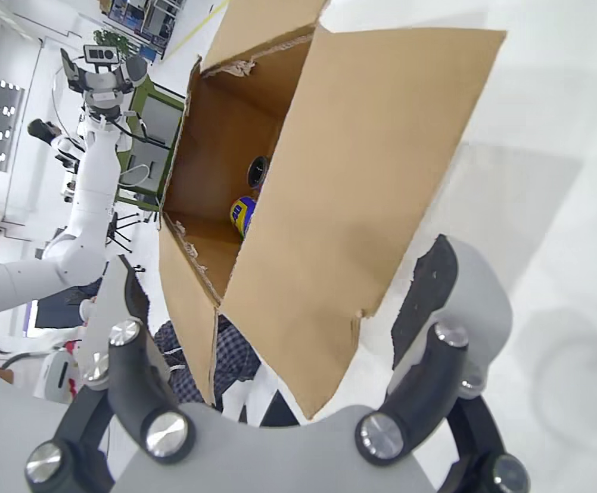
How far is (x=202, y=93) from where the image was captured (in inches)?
16.86

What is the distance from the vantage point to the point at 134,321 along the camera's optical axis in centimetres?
8.0

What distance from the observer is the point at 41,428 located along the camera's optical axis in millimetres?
324

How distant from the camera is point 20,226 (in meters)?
4.826

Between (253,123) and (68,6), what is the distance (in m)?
6.686

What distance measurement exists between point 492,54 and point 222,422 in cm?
16.9

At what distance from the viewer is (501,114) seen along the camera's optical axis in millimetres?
238

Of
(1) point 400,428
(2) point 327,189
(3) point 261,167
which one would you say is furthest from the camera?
(3) point 261,167

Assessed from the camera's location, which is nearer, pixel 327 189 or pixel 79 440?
pixel 79 440

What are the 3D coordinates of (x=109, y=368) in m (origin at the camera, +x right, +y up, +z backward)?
(-0.049, -0.032, -0.071)

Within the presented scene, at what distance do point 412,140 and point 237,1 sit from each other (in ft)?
1.241

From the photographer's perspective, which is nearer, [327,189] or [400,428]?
[400,428]

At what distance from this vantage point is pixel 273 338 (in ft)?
0.654

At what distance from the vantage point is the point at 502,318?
78 mm

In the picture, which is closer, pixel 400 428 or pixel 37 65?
pixel 400 428

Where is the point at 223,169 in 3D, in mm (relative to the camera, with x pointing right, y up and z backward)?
(-136, 134, -490)

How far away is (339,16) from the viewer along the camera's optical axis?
0.430 meters

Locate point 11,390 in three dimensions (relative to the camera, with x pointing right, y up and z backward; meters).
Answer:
(-0.390, -0.196, -0.347)

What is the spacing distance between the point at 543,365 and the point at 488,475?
187 millimetres

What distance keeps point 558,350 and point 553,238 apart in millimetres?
78

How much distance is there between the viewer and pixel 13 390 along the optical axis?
35.0cm

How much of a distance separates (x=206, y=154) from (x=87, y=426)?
459 mm

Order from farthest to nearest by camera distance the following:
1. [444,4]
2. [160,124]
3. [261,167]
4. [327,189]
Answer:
[160,124] → [261,167] → [444,4] → [327,189]
